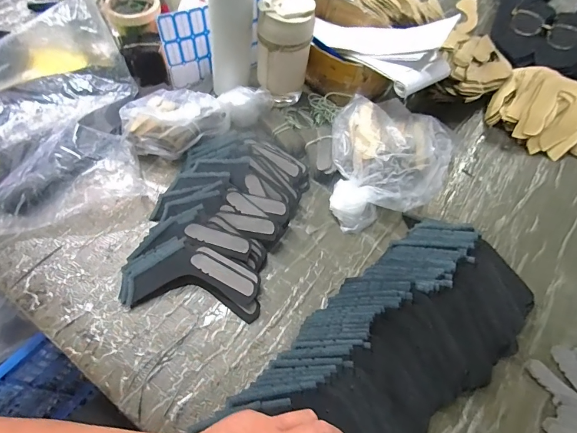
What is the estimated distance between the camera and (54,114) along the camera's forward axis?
1.663ft

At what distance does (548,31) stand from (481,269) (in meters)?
0.522

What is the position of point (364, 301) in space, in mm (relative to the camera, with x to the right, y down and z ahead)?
(87, 98, 422)

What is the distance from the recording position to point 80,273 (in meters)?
0.428

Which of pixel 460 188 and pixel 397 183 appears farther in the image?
pixel 460 188

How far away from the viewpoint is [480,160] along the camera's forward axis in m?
0.588

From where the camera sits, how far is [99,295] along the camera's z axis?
0.416 meters

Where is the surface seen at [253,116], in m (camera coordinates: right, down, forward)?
(-0.057, -0.160, 0.572)

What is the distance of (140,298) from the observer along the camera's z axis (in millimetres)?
415

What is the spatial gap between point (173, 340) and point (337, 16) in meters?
0.610

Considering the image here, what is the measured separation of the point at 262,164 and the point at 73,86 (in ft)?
1.079

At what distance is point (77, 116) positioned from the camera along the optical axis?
504mm

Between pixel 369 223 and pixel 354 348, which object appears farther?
pixel 369 223

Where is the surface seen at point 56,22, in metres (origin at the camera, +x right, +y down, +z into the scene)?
(-0.347, -0.290, 0.509)

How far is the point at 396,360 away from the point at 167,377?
0.248m

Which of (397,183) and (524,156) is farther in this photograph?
(524,156)

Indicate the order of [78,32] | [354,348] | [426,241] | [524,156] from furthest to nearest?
[524,156] > [78,32] > [426,241] > [354,348]

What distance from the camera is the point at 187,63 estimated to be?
23.55 inches

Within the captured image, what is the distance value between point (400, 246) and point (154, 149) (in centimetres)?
36.7

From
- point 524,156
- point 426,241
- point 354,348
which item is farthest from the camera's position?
point 524,156

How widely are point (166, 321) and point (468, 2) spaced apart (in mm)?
885

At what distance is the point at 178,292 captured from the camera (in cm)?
43.0

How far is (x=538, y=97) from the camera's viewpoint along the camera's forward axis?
610 mm
